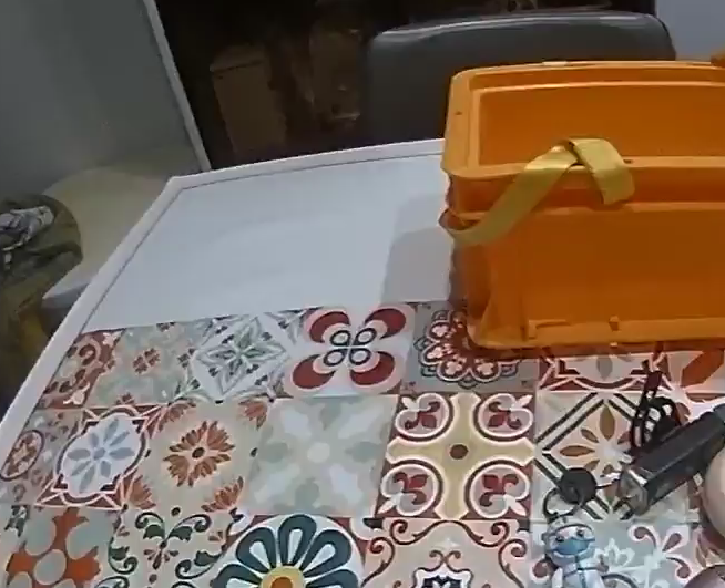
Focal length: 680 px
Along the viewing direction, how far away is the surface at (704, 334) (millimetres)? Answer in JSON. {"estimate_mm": 420}
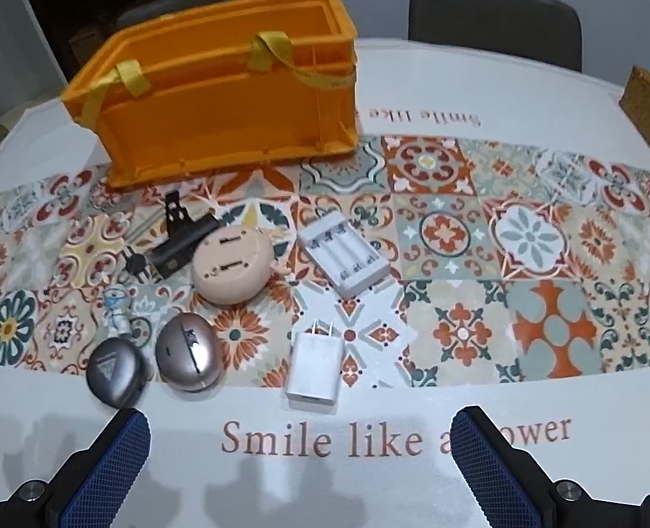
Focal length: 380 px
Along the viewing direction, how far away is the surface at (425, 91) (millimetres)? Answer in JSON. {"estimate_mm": 491}
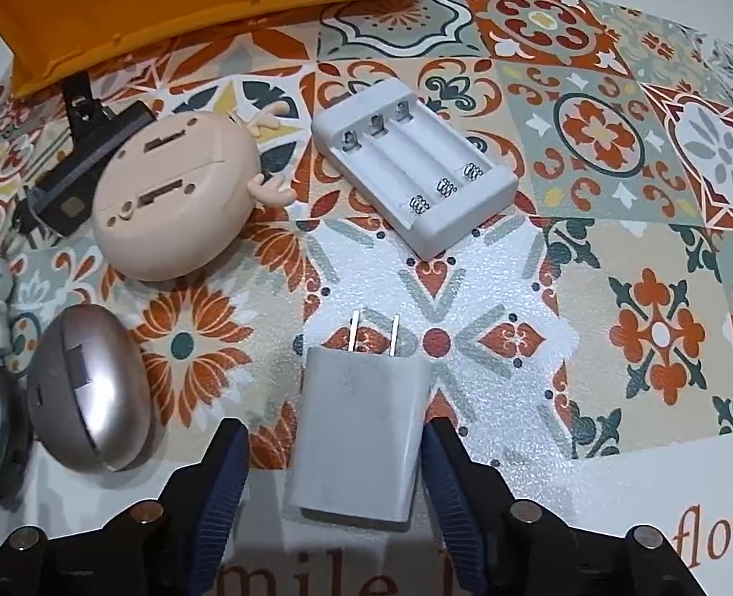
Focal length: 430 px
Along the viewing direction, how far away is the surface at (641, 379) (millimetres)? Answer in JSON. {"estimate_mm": 136}
